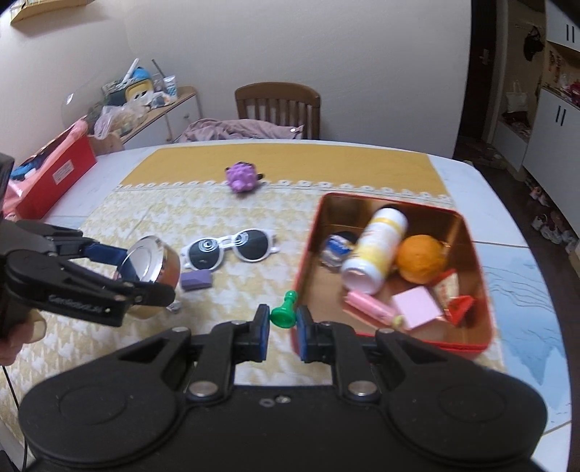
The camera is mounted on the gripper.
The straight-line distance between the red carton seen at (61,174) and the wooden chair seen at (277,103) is 921 mm.
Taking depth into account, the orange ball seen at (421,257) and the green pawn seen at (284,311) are 182 mm apart.
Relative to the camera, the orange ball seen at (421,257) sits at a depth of 249 mm.
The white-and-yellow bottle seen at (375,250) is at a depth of 262 mm.
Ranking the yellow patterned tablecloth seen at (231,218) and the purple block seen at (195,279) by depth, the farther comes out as the yellow patterned tablecloth.
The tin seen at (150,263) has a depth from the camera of 207 mm.
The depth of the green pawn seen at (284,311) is 134 mm.
